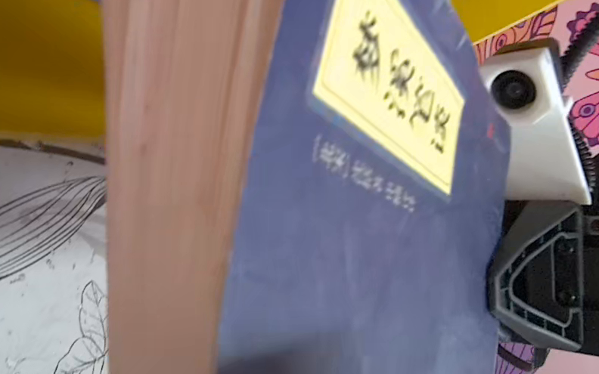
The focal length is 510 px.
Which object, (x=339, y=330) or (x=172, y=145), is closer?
(x=172, y=145)

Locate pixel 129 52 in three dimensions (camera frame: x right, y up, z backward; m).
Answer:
(-0.025, 0.018, -0.072)

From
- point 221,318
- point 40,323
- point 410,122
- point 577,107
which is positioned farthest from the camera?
point 577,107

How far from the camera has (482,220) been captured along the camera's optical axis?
188 millimetres

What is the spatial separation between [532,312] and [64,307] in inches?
9.73

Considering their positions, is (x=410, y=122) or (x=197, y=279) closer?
(x=197, y=279)

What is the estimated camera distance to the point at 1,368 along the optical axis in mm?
250

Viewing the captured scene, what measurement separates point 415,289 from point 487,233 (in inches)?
2.98

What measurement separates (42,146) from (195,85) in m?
0.29

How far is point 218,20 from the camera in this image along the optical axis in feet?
0.23

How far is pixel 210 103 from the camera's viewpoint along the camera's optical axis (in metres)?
0.07

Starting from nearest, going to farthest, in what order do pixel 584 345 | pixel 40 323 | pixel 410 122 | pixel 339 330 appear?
pixel 339 330
pixel 410 122
pixel 584 345
pixel 40 323

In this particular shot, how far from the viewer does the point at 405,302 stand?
128 mm

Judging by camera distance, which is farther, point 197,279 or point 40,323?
point 40,323

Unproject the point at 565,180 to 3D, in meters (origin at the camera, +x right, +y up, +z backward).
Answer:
(0.129, 0.003, -0.260)

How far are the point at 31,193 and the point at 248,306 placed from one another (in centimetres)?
27.6

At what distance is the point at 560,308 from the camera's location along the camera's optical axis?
9.54 inches

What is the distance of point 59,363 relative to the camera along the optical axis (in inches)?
10.97

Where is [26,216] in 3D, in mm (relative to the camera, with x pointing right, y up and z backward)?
(-161, -16, -290)

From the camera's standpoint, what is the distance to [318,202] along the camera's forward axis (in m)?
0.09

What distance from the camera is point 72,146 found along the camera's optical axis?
0.34 metres

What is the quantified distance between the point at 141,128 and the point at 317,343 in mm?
46
